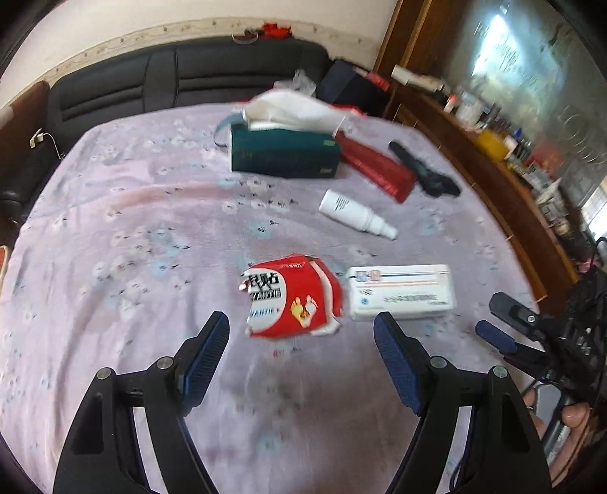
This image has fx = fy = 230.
the red box at column 376, row 167 vs the white medicine box at column 402, row 291, which is further away
Tell me briefly. The farther one is the red box.
How far away does pixel column 279, row 401 sit from the point where this was shot, in cm? Tell me briefly. Roughly 16.0 centimetres from the viewpoint.
How much distance separates the camera from the black headboard at column 171, row 76, in cm? Tell me briefly. Roughly 80.0 centimetres.
Depth reading at the point at column 357, row 215, in cm? Tell me briefly. About 26.5 centimetres.
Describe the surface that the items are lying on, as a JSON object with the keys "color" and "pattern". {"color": "pale lilac", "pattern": "floral"}
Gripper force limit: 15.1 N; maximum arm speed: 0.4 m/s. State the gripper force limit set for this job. 15.1 N
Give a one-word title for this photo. Clutter
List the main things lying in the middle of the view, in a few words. red packet, white box, white tube-like bottle, dark green box, long red case
